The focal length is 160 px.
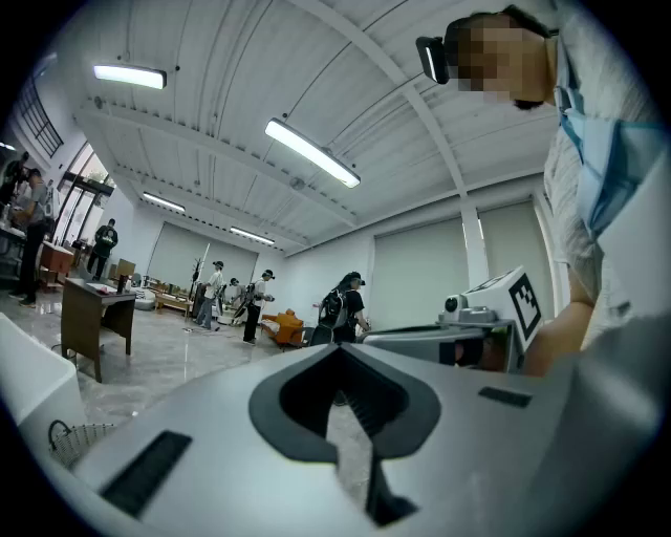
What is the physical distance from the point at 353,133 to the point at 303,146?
23.12 inches

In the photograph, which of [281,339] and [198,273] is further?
[198,273]

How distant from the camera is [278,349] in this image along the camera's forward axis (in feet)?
9.87

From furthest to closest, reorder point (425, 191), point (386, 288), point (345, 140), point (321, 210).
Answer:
point (321, 210) > point (386, 288) > point (425, 191) > point (345, 140)

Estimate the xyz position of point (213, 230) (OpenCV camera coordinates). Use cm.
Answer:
(-389.6, -118.1, 419.4)

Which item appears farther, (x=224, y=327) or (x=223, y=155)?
(x=224, y=327)

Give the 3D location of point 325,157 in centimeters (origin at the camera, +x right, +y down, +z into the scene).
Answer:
(-12.2, -115.3, 146.9)

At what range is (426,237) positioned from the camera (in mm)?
2260

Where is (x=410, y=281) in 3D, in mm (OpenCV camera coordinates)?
(1113, 213, 2283)

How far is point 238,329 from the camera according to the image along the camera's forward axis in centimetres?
374.1

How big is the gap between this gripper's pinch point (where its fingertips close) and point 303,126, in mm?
2095

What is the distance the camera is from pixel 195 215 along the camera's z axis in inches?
142.70

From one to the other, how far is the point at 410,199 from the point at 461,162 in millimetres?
910

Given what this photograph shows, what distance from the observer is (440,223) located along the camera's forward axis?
2.12 m

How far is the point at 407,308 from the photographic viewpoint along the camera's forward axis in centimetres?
220.3

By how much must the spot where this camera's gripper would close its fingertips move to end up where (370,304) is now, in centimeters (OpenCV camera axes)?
(57.2, 59.2, 257.5)

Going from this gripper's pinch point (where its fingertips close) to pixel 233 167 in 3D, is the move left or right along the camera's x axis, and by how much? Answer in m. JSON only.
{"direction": "left", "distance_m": 1.652}

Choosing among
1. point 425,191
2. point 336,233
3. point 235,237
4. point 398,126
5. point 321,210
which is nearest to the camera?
point 398,126

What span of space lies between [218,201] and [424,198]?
13.437 ft

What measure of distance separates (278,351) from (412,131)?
4.05 metres

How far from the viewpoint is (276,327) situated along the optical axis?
3.49m

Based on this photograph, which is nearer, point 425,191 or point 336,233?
point 425,191

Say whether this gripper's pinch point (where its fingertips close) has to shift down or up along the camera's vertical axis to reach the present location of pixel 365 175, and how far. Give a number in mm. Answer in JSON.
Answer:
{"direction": "up", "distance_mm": 1346}

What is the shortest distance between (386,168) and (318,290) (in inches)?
113.05

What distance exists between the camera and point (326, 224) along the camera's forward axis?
11.733ft

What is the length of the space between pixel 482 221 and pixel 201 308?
564.9 cm

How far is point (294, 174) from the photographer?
2145 millimetres
